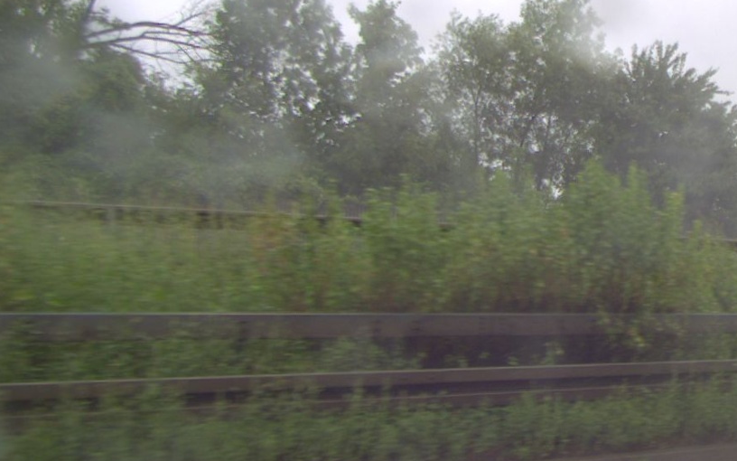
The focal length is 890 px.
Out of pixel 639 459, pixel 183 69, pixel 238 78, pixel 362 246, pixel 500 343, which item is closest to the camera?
pixel 639 459

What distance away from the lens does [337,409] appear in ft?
22.2

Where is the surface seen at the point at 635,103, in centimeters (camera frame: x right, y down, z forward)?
(1036, -486, 3388)

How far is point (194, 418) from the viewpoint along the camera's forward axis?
21.0 feet

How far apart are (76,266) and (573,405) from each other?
3.99 m

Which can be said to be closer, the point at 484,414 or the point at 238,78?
the point at 484,414

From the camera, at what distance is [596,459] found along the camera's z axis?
722 centimetres

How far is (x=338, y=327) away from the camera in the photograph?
275 inches

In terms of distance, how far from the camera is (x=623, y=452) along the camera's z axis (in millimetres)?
7234

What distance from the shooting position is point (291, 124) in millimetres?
32117

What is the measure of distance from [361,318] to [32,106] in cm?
2565

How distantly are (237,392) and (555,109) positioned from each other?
30.1 meters

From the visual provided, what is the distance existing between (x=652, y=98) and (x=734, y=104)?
451 cm

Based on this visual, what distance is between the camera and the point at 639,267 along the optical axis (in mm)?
7664

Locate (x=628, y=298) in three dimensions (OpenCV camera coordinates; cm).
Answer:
(234, 59, 782)

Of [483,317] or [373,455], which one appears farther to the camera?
[483,317]

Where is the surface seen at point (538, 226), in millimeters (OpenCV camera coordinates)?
(1513, -41, 7879)

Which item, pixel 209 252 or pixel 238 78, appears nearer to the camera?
pixel 209 252

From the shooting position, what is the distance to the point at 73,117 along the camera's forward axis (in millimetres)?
28819

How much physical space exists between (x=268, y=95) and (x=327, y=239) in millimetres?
26721

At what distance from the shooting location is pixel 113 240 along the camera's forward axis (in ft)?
24.4

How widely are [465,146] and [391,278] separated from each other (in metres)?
28.7

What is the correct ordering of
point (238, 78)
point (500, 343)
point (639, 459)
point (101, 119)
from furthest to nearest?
point (238, 78) → point (101, 119) → point (500, 343) → point (639, 459)
